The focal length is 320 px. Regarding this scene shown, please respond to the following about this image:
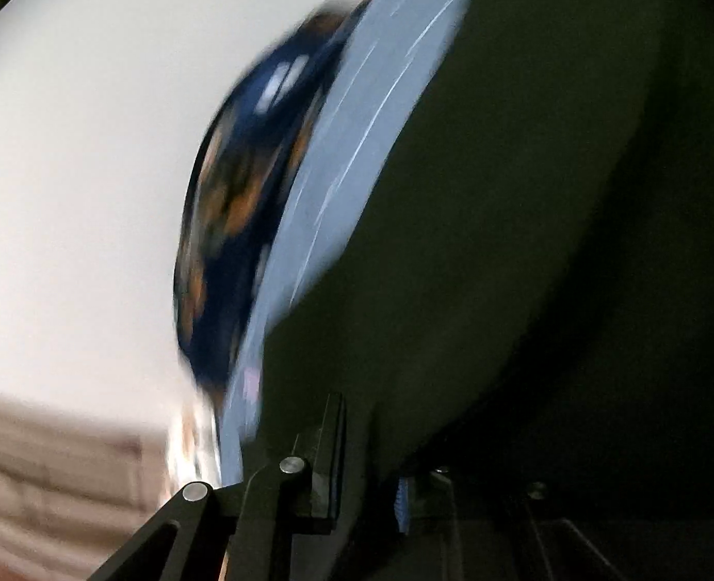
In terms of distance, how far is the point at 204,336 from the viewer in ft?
1.746

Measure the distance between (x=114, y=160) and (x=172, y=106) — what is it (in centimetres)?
15.8

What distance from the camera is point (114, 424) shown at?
890 mm

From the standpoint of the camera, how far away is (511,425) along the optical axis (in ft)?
0.261

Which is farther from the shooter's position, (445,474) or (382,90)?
(382,90)

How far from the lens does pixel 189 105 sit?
435mm

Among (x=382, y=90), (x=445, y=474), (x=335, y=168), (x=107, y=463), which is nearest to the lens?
(x=445, y=474)

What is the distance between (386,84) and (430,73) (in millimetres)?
64

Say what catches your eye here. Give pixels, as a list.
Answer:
- pants (543, 229)

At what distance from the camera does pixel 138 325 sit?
0.687 meters

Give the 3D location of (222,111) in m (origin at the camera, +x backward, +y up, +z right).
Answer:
(-0.435, 0.304, -0.222)

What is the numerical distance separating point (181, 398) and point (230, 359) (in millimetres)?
534

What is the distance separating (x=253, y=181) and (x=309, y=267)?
0.651 ft

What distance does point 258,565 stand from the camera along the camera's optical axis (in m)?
0.041

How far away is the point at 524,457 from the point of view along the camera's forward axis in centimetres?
7.4

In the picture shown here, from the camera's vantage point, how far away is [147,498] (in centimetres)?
81.3

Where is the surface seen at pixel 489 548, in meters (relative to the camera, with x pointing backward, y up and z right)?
(-0.043, -0.050, 0.026)

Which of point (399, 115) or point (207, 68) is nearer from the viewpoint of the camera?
point (399, 115)
